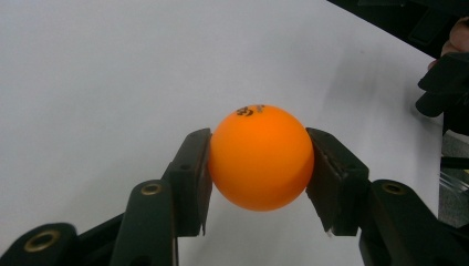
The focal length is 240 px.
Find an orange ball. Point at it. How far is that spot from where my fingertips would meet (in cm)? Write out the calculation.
Where the fingertips would meet: at (255, 148), depth: about 11.4 cm
Orange ball: at (261, 159), depth: about 6.7 cm
Forward = object depth - fingertip depth = 6.7 - 11.4 = -4.7 cm
Right of the fingertips: about -0.2 cm
Down from the fingertips: about 0.0 cm
Straight-line distance = sqrt(forward^2 + right^2 + down^2) = sqrt((-4.7)^2 + (-0.2)^2 + 0.0^2) = 4.7 cm
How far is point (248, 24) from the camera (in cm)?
27.8
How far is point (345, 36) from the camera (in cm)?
31.2
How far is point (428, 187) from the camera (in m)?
0.208
